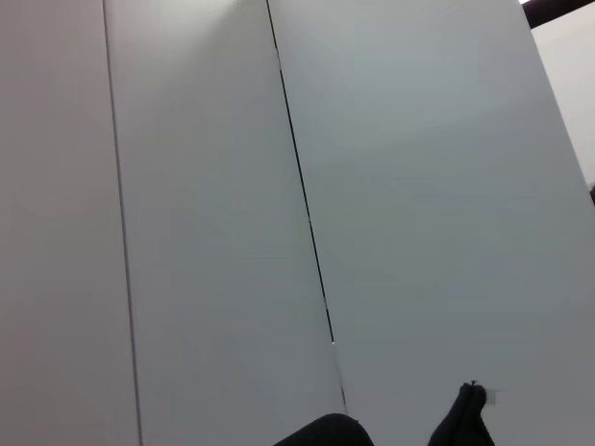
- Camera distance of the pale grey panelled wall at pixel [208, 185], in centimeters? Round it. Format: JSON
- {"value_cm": 74}
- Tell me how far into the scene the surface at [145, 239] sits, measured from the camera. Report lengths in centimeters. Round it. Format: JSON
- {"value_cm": 60}
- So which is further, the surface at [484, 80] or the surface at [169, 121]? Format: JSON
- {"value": "surface at [484, 80]"}
